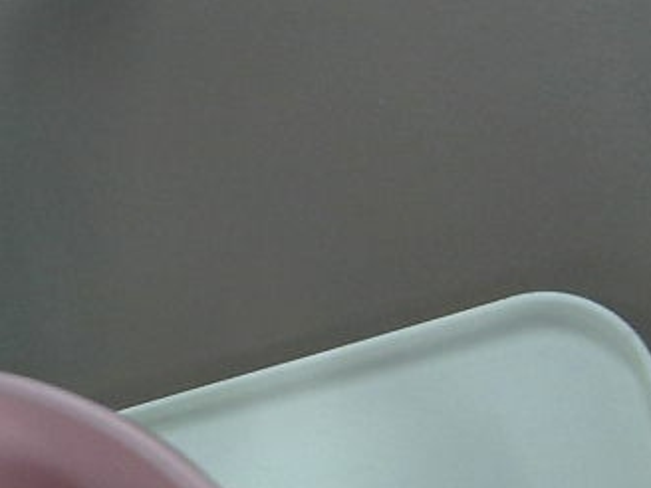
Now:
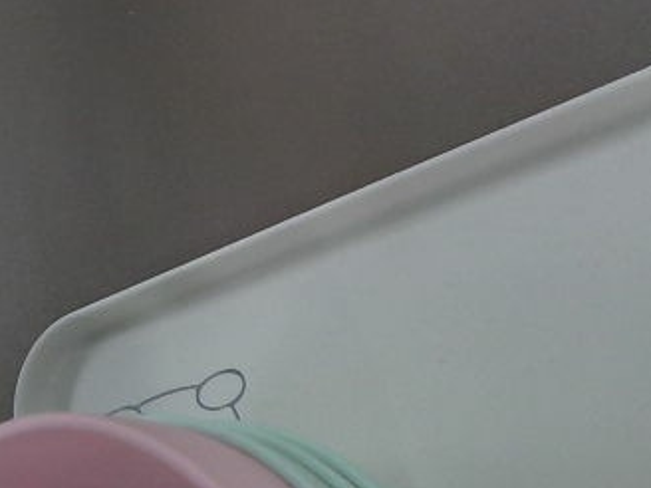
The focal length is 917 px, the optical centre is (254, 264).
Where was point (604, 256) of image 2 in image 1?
[378, 464]
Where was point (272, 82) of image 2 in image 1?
[141, 275]
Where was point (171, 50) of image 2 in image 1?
[61, 232]
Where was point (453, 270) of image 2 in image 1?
[269, 458]
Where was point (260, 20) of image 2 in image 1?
[134, 219]
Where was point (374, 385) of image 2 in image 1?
out of view
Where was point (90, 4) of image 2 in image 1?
out of view
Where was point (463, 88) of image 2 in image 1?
[286, 307]
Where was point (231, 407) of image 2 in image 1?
out of view
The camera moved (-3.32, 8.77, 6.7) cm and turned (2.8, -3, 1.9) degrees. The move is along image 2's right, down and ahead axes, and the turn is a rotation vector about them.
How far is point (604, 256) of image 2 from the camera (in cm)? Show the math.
Same point in image 1: (378, 464)
Lens distortion: small
Corrected for the turn = (378, 464) rotated by (-2.8, 3, -1.9) degrees = (437, 508)
Disparity in y = 508 - 256 = 252 px
Pixels from centre = 508 - 264 = 244 px
Depth = (focal length × move down - pixels from centre × move ahead) / disparity = (917 × 8.77 - 244 × 6.7) / 252 = (8042.09 - 1634.8) / 252 = 6407.29 / 252 = 25.4 cm
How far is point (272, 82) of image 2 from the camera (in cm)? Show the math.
Same point in image 1: (141, 275)
Lens distortion: small
Corrected for the turn = (141, 275) rotated by (-2.8, 3, -1.9) degrees = (190, 323)
Disparity in y = 323 - 82 = 241 px
Pixels from centre = 323 - 264 = 59 px
Depth = (focal length × move down - pixels from centre × move ahead) / disparity = (917 × 8.77 - 59 × 6.7) / 241 = (8042.09 - 395.3) / 241 = 7646.79 / 241 = 31.7 cm
